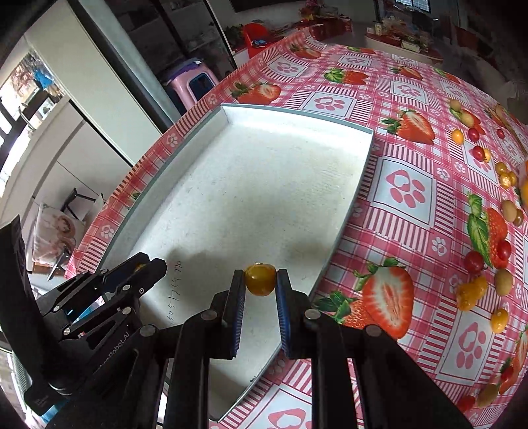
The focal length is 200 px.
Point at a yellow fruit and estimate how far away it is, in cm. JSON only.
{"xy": [260, 279], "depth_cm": 11.3}
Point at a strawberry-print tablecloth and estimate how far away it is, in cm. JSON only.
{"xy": [409, 191], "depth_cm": 15.9}
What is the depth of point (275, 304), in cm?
15.2
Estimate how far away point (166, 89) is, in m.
0.981
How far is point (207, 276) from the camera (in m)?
0.176
